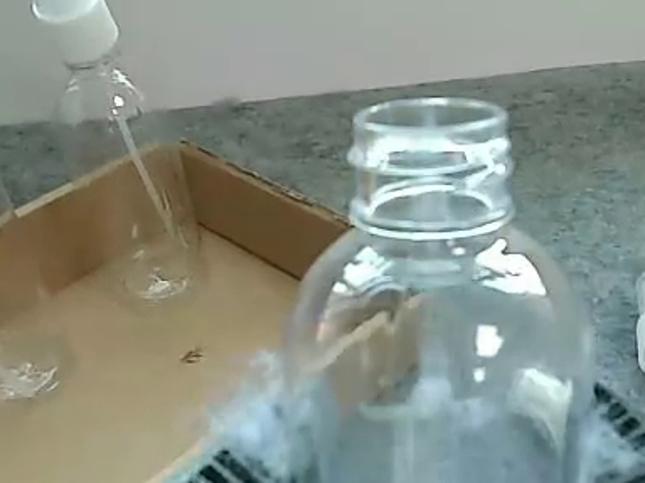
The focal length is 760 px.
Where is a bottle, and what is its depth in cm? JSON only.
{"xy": [149, 231], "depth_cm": 30.1}
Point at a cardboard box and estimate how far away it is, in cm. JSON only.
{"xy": [36, 478], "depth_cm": 25.4}
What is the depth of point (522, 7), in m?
0.431
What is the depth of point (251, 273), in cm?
32.6
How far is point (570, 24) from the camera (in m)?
0.440
